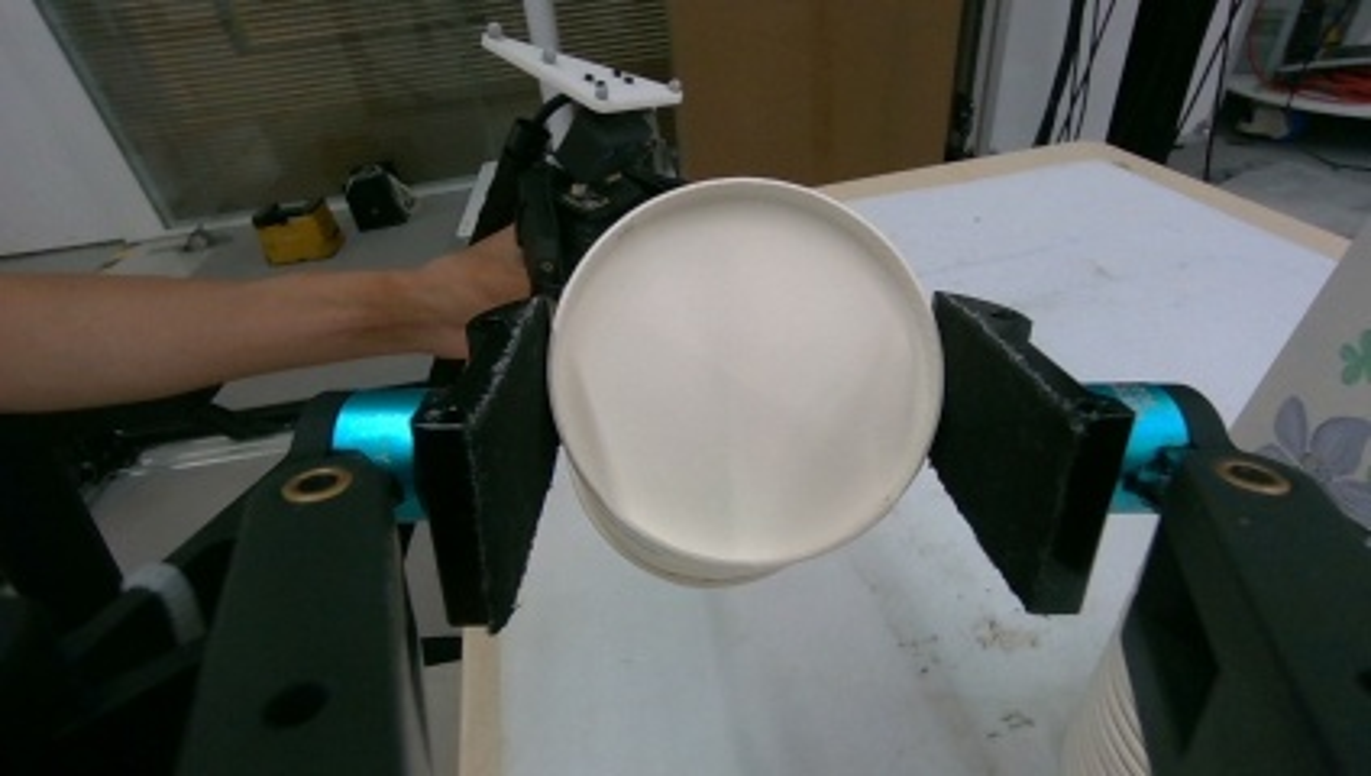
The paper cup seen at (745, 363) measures 0.056 meters across.
